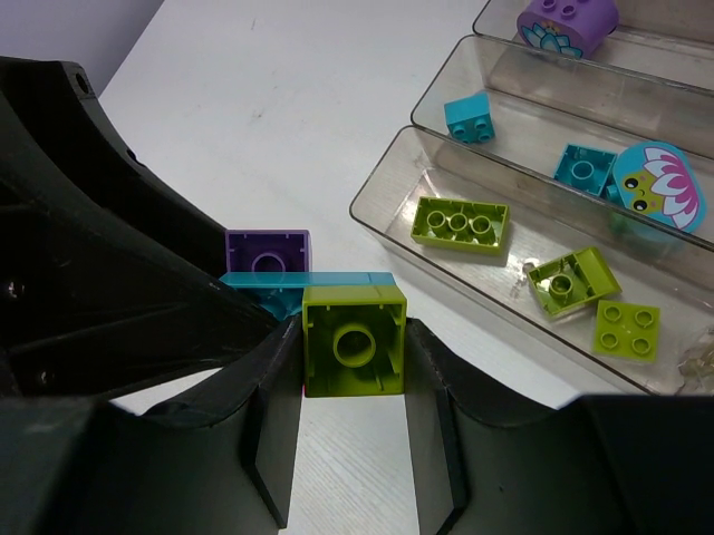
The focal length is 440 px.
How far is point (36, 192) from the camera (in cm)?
10.9
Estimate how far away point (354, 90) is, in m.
0.41
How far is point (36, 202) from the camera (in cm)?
11.0
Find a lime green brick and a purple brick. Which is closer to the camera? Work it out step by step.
Lime green brick: pixel (626, 328), depth ≈ 25.1 cm
Purple brick: pixel (253, 251), depth ≈ 16.9 cm
Comparison: 16.9 < 25.1
Answer: purple brick
